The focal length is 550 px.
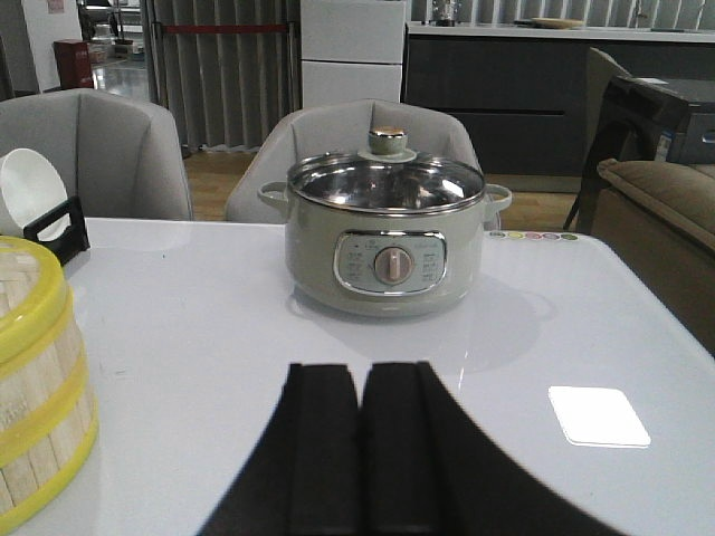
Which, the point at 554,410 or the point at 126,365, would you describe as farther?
the point at 126,365

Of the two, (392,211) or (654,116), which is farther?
(654,116)

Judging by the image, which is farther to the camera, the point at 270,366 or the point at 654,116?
the point at 654,116

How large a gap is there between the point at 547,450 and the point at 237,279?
16.73 inches

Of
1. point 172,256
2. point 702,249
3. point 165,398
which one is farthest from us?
point 702,249

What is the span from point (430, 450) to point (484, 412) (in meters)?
0.437

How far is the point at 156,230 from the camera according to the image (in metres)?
0.852

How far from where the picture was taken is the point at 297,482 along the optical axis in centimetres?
8.0

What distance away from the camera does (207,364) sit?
55.3cm

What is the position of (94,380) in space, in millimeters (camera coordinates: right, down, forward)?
(-246, 119, 526)

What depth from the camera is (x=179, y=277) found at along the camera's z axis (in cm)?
71.8

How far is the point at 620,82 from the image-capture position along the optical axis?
80.07 inches

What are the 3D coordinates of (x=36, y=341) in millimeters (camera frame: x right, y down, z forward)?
(-213, 58, 373)

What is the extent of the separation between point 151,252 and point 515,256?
525 mm

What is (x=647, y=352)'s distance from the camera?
599 millimetres

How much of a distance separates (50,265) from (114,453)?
158 millimetres

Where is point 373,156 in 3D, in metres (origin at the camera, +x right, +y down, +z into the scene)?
(0.023, -0.115, 0.642)

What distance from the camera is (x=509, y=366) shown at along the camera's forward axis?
56.5 centimetres

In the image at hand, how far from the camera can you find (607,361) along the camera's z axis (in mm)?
581

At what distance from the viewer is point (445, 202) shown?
602mm

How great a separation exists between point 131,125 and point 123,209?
0.486 feet

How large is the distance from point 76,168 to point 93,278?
0.404 meters

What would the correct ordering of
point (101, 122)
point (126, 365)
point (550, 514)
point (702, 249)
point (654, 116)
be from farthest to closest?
point (654, 116) > point (702, 249) > point (101, 122) > point (126, 365) > point (550, 514)
